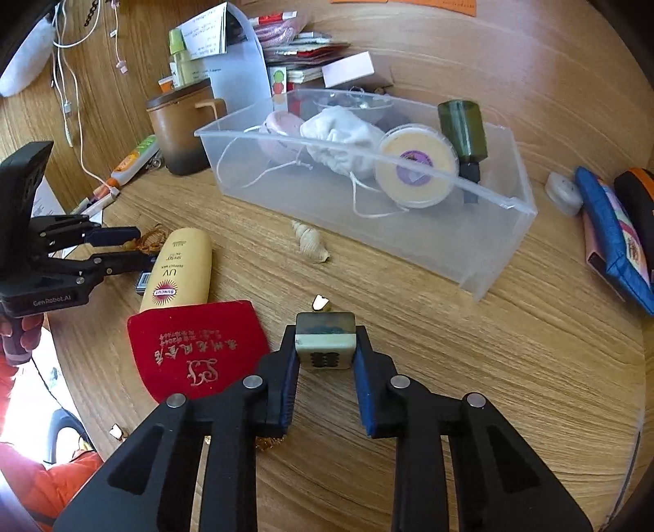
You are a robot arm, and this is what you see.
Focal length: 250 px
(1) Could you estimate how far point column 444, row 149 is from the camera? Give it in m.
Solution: 0.154 meters
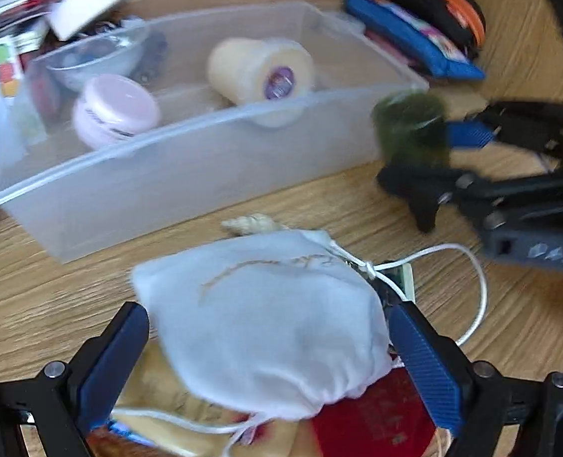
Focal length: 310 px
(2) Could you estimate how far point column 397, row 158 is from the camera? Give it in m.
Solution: 0.142 meters
